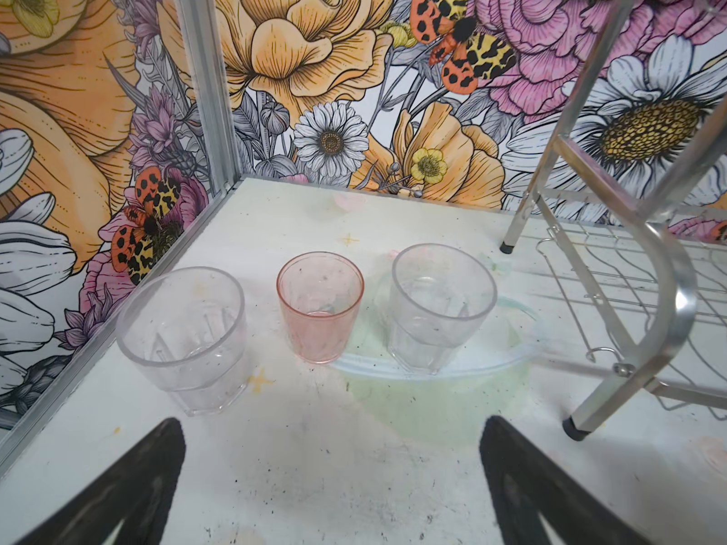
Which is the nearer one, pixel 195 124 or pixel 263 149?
pixel 195 124

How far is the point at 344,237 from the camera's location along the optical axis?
1.408ft

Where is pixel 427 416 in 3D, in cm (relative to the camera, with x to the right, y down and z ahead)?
(5.2, 11.4, 27.1)

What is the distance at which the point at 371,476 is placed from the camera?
0.765 feet

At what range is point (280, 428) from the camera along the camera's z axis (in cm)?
24.7

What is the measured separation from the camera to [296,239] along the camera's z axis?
1.364ft

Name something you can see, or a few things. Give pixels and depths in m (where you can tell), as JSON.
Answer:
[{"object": "clear faceted plastic cup", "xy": [183, 339]}, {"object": "side wall", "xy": [50, 189], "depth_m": 0.253}, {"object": "translucent pink cup", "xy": [319, 314]}]

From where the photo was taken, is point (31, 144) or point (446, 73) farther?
point (446, 73)

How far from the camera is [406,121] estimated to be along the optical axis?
1.582 feet

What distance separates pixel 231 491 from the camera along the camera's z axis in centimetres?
21.4

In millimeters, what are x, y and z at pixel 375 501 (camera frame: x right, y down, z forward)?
(7, 151, 224)

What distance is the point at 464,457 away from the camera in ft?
0.829

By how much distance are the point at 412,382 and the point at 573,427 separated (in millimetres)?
130

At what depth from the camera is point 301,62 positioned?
17.37 inches

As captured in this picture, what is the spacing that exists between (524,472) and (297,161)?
0.540 metres

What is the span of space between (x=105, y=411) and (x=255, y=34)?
1.557ft

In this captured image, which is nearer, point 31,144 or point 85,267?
point 31,144

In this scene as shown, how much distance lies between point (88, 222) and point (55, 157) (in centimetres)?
6.6
